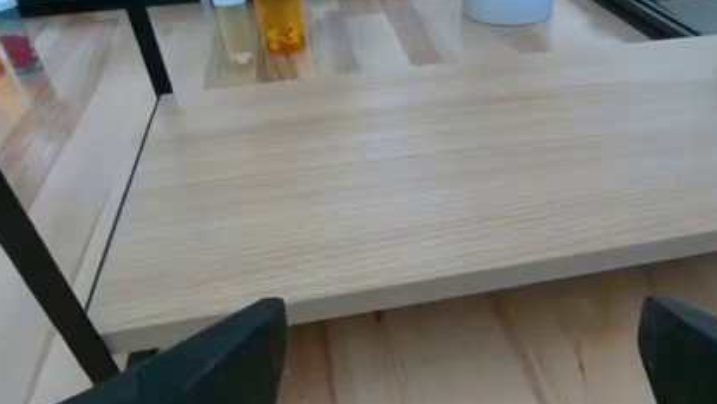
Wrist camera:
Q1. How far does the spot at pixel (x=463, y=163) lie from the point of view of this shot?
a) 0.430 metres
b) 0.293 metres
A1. b

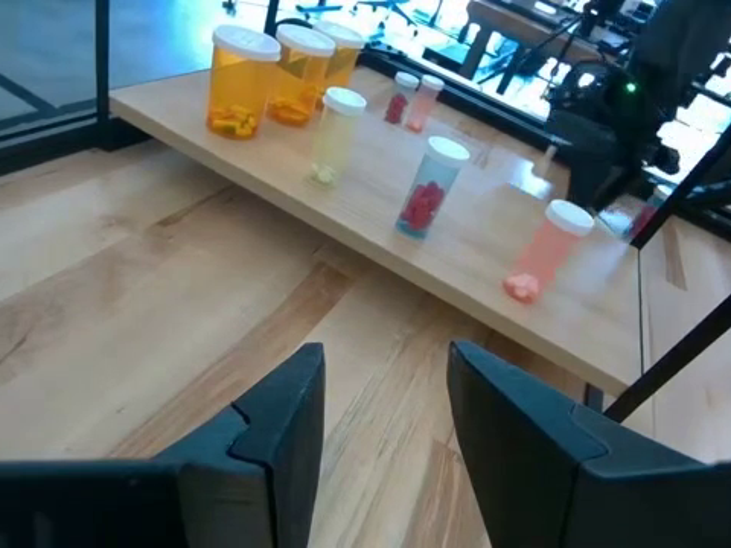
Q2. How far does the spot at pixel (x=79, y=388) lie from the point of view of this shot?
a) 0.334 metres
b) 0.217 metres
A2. b

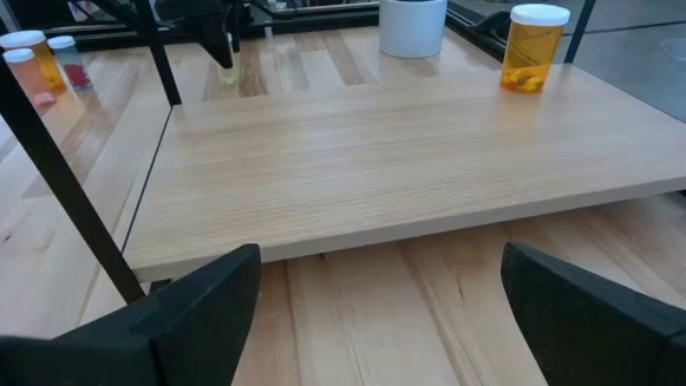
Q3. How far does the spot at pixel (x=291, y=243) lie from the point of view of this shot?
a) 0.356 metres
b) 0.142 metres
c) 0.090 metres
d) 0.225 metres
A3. d

